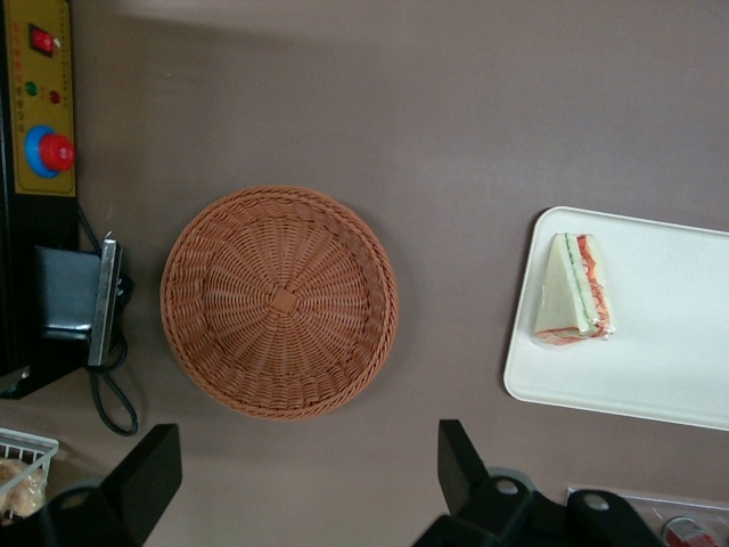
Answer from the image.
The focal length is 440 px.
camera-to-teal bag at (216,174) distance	Not in frame
the sandwich distance to camera	51.6 centimeters
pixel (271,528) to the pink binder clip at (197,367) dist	Not found
